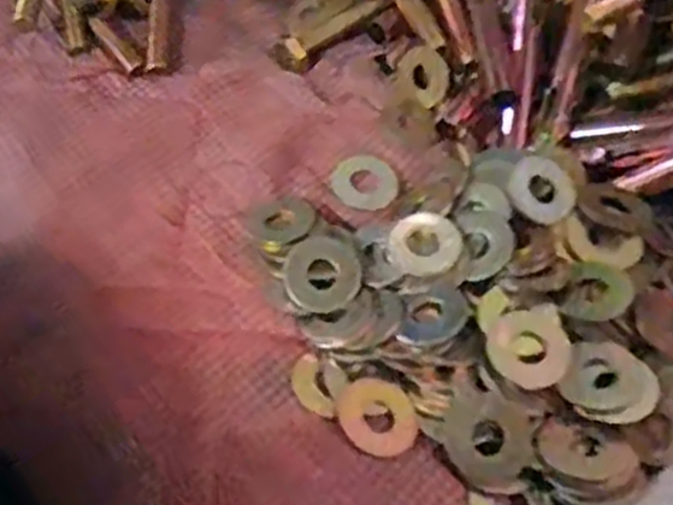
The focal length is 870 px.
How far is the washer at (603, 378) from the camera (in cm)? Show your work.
Endpoints: (557, 387), (660, 387)
Physical size ≈ 3.1 cm
Size in pixels = 660 − 557 = 103 px
Depth = focal length × physical size ÷ size in pixels = 870 × 3.1 ÷ 103 = 26.2 cm
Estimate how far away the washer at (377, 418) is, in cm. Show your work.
Endpoints: (336, 418), (418, 418)
Physical size ≈ 2.5 cm
Size in pixels = 418 − 336 = 82 px
Depth = focal length × physical size ÷ size in pixels = 870 × 2.5 ÷ 82 = 26.5 cm
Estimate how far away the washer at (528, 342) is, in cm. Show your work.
Endpoints: (485, 347), (572, 347)
Physical size ≈ 2.7 cm
Size in pixels = 572 − 485 = 87 px
Depth = focal length × physical size ÷ size in pixels = 870 × 2.7 ÷ 87 = 27.0 cm
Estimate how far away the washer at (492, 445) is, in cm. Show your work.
Endpoints: (488, 391), (488, 493)
Physical size ≈ 3.0 cm
Size in pixels = 493 − 391 = 102 px
Depth = focal length × physical size ÷ size in pixels = 870 × 3.0 ÷ 102 = 25.6 cm
